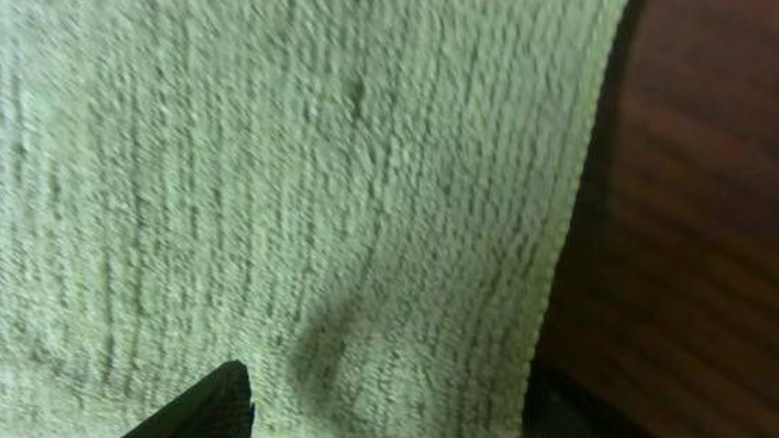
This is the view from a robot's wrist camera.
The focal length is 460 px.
Q: The gripper must shift which way to line up with the green cloth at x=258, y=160, left or right? Answer in JSON.
A: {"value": "left"}
Q: would 1 cm of forward travel leave the gripper short of the green cloth
Answer in JSON.
A: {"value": true}
Q: The green cloth: does the gripper go up or down in its camera picture to point straight at it? Answer in JSON.
A: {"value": "up"}
